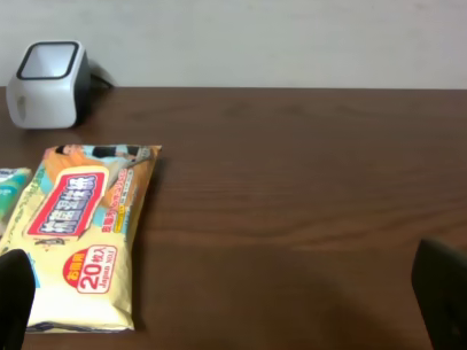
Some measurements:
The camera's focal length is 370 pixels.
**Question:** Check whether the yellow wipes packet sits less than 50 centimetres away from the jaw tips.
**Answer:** Yes

